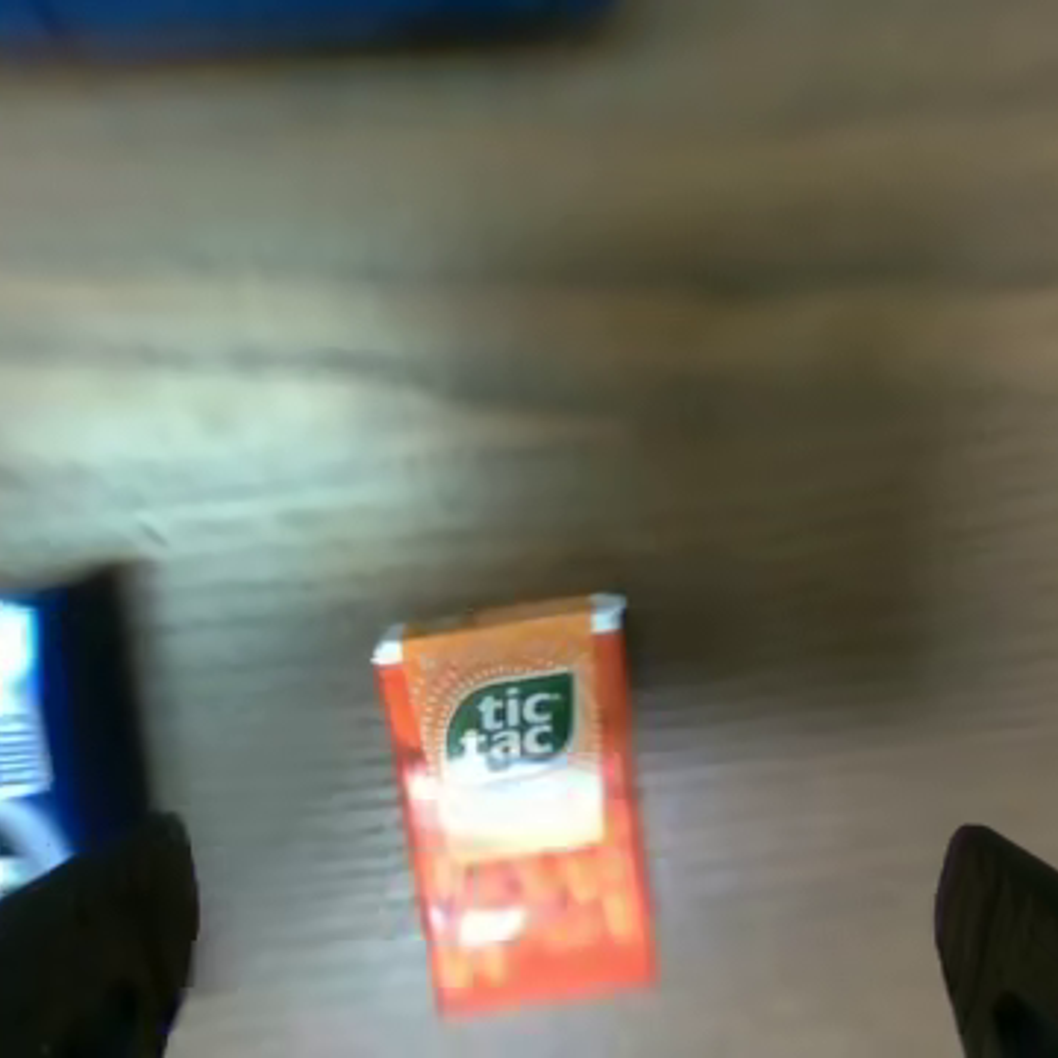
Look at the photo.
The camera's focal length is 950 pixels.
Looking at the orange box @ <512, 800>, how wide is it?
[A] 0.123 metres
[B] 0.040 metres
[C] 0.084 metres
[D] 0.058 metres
B

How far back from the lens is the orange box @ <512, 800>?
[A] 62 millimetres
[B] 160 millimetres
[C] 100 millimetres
B

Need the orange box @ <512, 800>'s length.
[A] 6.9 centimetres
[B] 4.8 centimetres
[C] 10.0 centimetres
A

